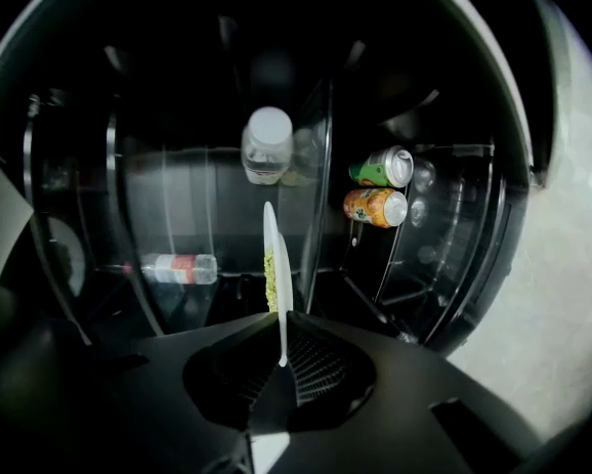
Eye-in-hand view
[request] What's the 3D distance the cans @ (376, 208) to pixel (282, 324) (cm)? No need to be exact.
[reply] approx 21 cm
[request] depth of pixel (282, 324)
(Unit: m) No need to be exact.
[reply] Close to 0.10 m.
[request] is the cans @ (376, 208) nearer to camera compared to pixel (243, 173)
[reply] yes
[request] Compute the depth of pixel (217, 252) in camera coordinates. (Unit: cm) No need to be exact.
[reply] Somewhere near 31 cm.
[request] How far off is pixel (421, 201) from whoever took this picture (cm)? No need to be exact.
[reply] 22 cm, roughly.
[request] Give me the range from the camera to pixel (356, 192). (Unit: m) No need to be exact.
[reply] The camera is 0.27 m from pixel (356, 192).
